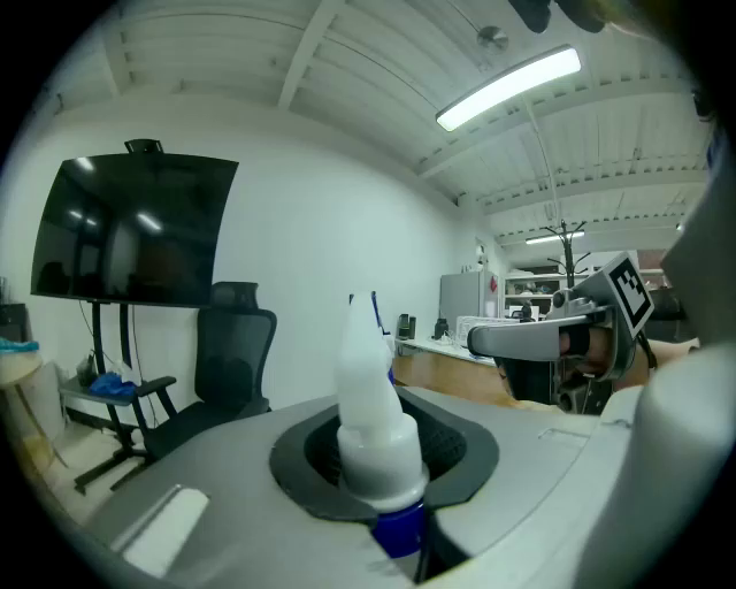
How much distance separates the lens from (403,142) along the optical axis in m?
1.483

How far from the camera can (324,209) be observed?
120.7cm

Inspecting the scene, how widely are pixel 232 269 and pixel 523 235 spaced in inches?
181.39

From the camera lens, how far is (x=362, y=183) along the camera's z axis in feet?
4.545

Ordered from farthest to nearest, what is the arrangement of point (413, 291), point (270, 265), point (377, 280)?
point (413, 291) → point (377, 280) → point (270, 265)

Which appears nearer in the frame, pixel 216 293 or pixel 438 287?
pixel 216 293

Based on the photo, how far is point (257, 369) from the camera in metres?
0.748

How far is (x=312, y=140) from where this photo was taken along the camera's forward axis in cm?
111.7

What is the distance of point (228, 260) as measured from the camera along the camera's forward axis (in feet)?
2.859

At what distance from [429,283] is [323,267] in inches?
46.21

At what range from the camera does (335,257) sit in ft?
4.131

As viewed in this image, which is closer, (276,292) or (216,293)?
(216,293)

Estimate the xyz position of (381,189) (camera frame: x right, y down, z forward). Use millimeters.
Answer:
(107, -1022, 1493)

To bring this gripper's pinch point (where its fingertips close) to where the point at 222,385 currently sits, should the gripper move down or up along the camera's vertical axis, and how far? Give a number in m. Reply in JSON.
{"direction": "down", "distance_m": 0.410}

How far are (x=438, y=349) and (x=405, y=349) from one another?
34.6 centimetres

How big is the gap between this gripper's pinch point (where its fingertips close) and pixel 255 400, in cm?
91.6

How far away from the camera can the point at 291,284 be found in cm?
108.8

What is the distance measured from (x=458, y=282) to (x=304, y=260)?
1543mm

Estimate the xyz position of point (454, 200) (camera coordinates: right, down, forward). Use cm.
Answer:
(127.6, -145.1, 227.4)

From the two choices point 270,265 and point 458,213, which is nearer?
point 270,265

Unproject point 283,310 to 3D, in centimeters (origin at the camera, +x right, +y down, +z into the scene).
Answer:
(-55.8, 8.4, 105.8)

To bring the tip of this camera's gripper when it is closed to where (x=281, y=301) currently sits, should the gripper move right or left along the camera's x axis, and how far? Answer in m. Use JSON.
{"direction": "left", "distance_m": 0.579}

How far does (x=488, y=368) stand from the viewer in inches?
32.37

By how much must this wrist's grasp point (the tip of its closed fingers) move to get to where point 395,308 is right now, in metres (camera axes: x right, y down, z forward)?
(0.221, 0.055, 1.463)

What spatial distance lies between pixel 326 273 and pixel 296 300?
287 millimetres

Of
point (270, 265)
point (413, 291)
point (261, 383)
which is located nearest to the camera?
point (261, 383)

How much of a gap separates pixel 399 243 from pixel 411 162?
1115 millimetres
